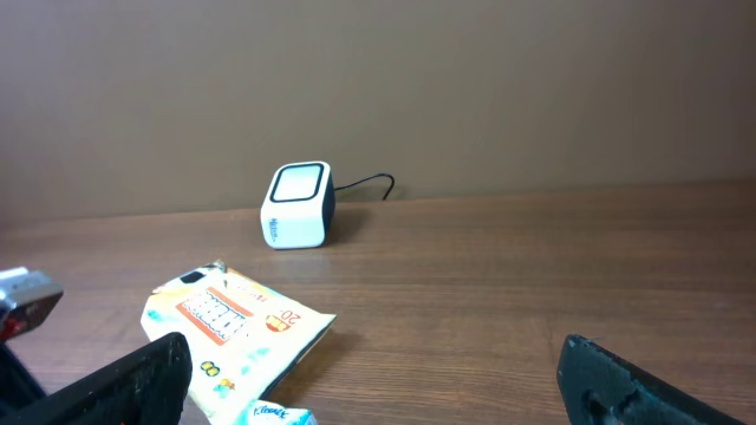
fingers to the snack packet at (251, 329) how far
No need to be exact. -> Estimated at 0.28 meters.
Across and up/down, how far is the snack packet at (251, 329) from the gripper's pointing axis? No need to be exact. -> Move 0.11 meters to the left and 0.17 meters down.
